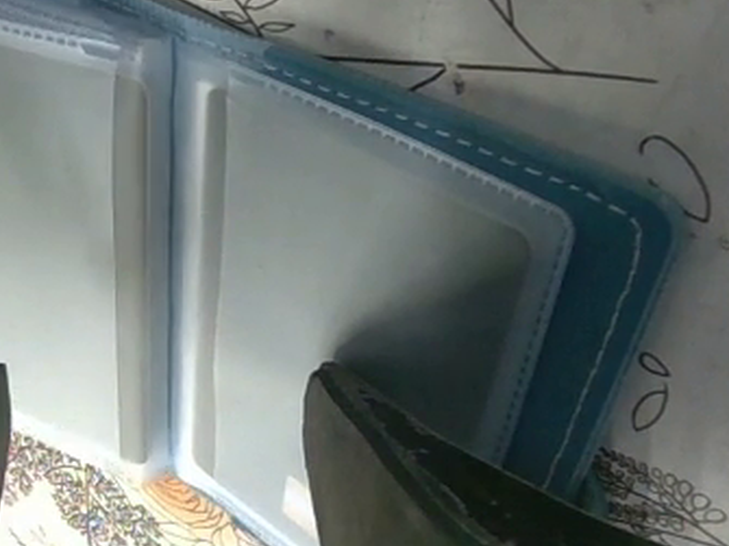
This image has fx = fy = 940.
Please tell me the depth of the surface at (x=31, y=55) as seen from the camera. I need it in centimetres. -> 14.6 cm from the camera.
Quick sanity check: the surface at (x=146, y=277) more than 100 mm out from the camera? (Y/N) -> Y
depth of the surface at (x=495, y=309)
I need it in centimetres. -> Looks like 12.9 cm.
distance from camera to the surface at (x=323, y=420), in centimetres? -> I'd say 13.5 cm.
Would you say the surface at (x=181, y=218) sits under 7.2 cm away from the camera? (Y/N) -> N
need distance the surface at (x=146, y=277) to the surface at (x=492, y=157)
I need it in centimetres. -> Around 6.9 cm.
